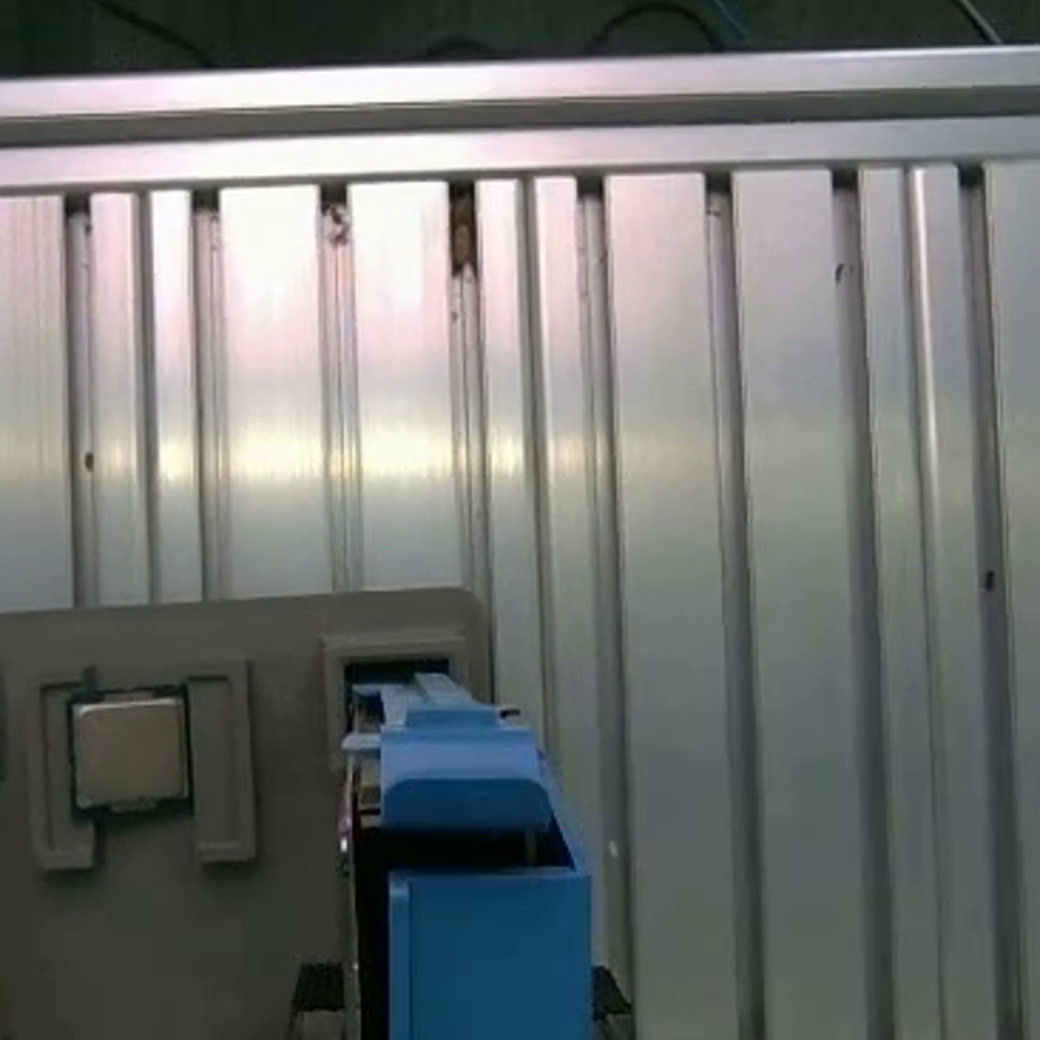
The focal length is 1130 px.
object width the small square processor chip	3 centimeters
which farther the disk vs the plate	the plate
